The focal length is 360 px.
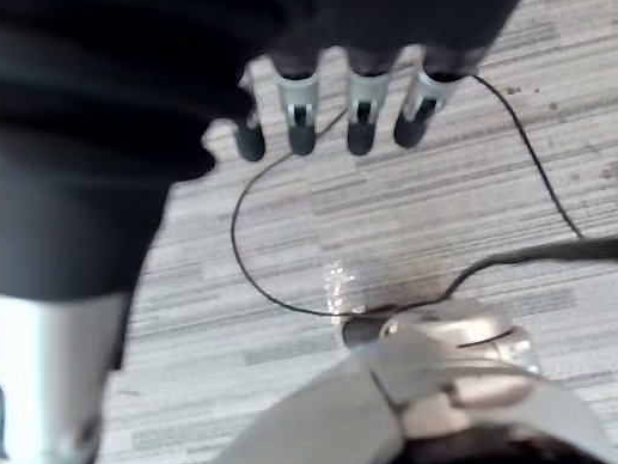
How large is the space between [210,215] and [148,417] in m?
0.37

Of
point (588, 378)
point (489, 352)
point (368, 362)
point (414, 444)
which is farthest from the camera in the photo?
point (588, 378)

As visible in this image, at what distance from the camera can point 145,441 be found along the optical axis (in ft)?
2.01

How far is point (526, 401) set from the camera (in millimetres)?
206

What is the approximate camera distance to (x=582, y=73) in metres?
0.56

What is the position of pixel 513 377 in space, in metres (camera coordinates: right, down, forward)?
(0.127, 0.090, 0.226)

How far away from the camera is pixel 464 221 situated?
1.860ft

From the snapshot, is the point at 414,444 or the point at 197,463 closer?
the point at 414,444

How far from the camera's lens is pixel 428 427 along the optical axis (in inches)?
6.90

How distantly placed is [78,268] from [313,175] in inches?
20.50

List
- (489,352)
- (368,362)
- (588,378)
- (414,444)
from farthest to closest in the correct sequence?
(588,378), (489,352), (368,362), (414,444)

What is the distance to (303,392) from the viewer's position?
22.5 centimetres

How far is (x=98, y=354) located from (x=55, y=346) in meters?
0.02

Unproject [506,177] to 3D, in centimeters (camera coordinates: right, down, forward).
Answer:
(30.6, -8.5, 56.6)

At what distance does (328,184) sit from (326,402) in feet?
1.51

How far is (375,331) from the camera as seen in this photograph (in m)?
0.53

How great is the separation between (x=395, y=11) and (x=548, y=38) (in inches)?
23.68

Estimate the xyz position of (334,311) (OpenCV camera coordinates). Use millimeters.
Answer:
(41, 130, 589)

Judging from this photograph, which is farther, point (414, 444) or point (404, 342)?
point (404, 342)

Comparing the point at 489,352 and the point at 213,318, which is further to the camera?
the point at 213,318

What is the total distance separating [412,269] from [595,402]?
33.0cm

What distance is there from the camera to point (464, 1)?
0.14 metres

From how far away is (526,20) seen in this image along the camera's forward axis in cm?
58.6
